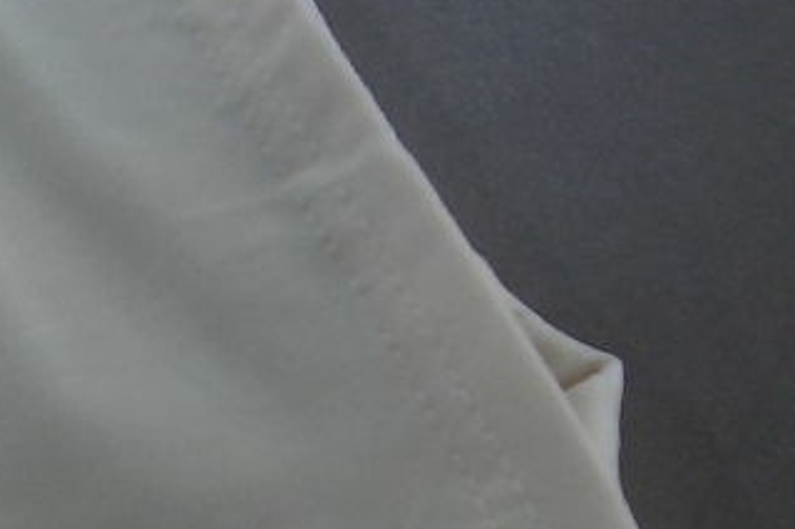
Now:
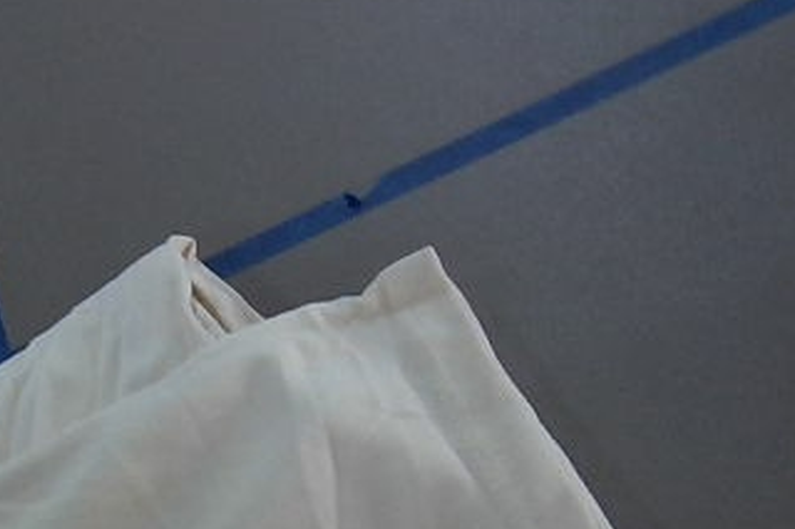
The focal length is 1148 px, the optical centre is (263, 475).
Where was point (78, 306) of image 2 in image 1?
out of view
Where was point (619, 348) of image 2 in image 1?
out of view
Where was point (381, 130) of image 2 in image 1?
out of view
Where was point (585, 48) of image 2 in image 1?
out of view
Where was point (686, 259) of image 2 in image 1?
out of view
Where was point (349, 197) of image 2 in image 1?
out of view
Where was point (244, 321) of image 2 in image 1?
out of view
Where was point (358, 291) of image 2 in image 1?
out of view
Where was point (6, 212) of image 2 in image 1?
out of view
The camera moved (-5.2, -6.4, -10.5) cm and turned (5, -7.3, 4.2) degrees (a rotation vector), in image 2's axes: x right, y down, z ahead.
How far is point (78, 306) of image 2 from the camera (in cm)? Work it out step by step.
Same point in image 1: out of view, so can't triangulate
Estimated depth ≈ 37.8 cm
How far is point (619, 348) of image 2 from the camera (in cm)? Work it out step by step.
Same point in image 1: out of view, so can't triangulate
Estimated depth ≈ 31.9 cm
